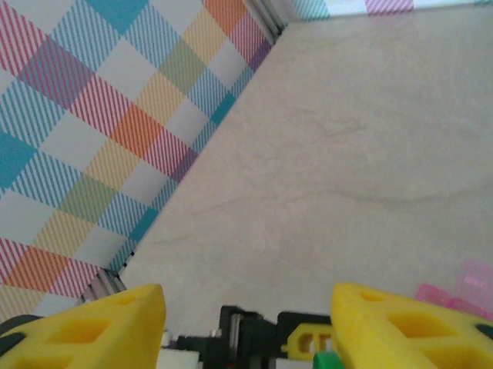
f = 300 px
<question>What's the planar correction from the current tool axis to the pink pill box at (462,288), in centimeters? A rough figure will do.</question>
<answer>To line the gripper up with the pink pill box at (462,288) in its own frame, it should move 22 centimeters right and 16 centimeters down.</answer>
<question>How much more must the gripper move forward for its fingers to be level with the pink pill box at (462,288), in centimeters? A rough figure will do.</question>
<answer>To be level with the pink pill box at (462,288), the gripper must still advance 16 centimeters.</answer>
